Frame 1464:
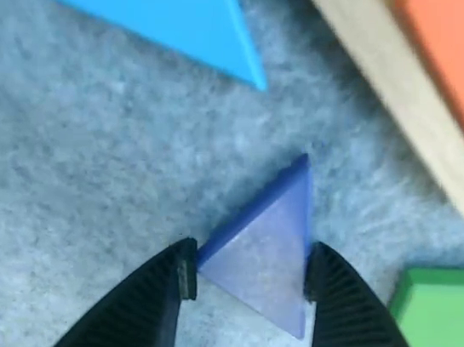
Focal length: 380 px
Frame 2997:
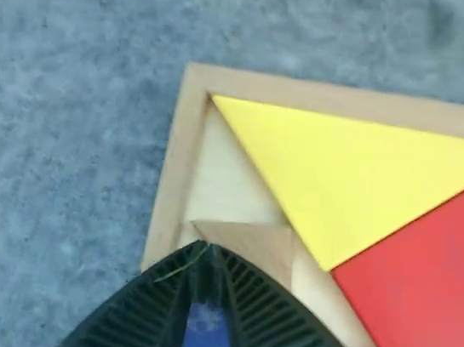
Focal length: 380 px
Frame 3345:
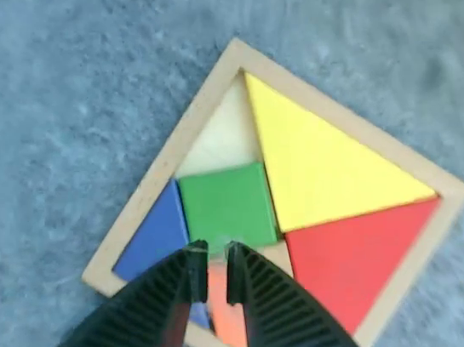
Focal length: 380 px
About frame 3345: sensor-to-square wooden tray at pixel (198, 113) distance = 6.3 inches
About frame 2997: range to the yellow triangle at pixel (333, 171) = 4.8 inches
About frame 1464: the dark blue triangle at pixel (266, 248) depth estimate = 4.1 inches
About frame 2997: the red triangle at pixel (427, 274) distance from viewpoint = 4.5 inches
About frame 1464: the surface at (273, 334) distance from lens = 5.8 inches
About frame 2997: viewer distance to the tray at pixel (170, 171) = 5.2 inches
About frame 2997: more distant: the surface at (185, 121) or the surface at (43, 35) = the surface at (43, 35)
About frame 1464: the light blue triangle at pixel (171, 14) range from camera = 2.9 inches
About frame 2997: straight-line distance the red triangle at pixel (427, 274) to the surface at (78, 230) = 4.8 inches
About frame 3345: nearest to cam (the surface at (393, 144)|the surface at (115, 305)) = the surface at (115, 305)
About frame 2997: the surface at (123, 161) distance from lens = 5.7 inches
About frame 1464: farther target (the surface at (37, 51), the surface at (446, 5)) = the surface at (37, 51)
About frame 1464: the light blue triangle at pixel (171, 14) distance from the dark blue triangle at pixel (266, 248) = 2.5 inches
